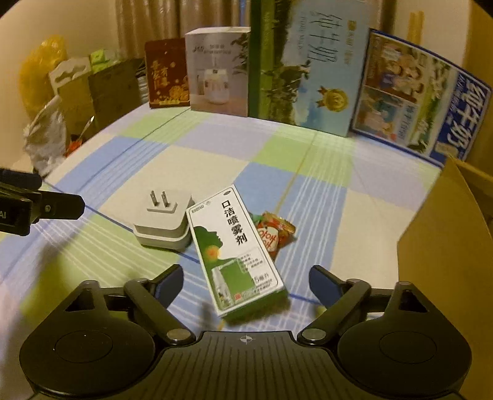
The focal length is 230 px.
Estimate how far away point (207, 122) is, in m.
0.42
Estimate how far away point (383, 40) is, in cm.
26.1
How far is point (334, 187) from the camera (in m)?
0.29
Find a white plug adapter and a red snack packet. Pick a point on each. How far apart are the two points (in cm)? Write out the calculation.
White plug adapter: pixel (161, 222), depth ≈ 21.4 cm
Red snack packet: pixel (274, 231), depth ≈ 22.1 cm
Offset in the image plane ≈ 11.0 cm
Depth offset = 22.1 − 21.4 = 0.7 cm
Distance = √(offset in the image plane² + depth offset²) = √(11.0² + 0.7²) = 11.0 cm
